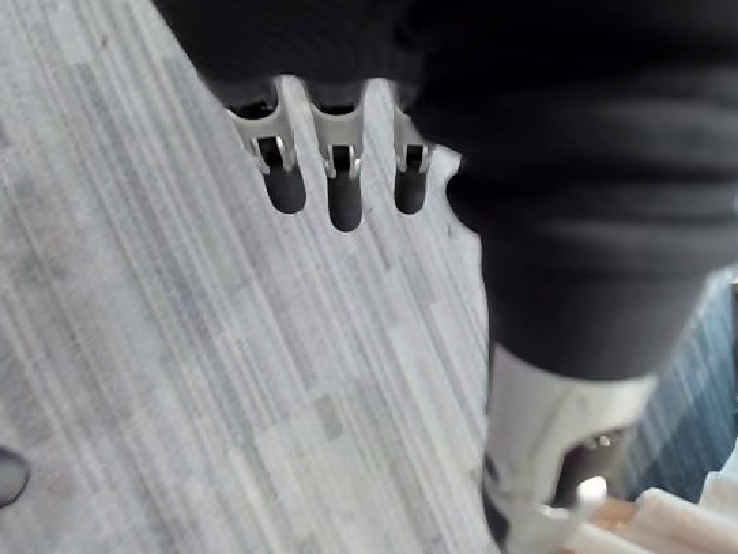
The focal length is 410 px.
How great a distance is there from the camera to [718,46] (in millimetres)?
44

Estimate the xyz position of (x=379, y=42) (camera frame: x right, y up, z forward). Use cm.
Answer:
(0.2, 3.9, 6.8)

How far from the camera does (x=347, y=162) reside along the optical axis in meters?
0.153

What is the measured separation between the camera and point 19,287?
1.713 feet

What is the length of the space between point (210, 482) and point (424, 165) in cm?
58.7

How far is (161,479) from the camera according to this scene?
55.8cm

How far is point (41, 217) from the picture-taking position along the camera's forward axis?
54.0 centimetres

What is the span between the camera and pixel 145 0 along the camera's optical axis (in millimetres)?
635

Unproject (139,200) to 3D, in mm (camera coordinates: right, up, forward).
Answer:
(-317, 106, 591)

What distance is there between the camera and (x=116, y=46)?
0.606 m

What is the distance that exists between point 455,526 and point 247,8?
0.866 metres

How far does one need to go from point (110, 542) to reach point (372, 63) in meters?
0.661

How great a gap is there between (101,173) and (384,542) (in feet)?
2.302

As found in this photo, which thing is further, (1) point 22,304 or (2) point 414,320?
(2) point 414,320

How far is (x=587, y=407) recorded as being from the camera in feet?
0.220

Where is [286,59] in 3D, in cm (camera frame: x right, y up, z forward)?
(-1.5, 4.0, 7.8)

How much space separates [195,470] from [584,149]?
2.130 ft

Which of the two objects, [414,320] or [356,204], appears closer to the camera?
[356,204]

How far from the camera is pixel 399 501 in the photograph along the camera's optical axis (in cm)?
70.7

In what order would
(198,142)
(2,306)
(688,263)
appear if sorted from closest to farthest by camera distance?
(688,263)
(2,306)
(198,142)

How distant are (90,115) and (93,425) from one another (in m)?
0.407

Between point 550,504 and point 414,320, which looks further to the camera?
point 414,320

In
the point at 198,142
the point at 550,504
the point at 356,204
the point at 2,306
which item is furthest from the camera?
the point at 198,142
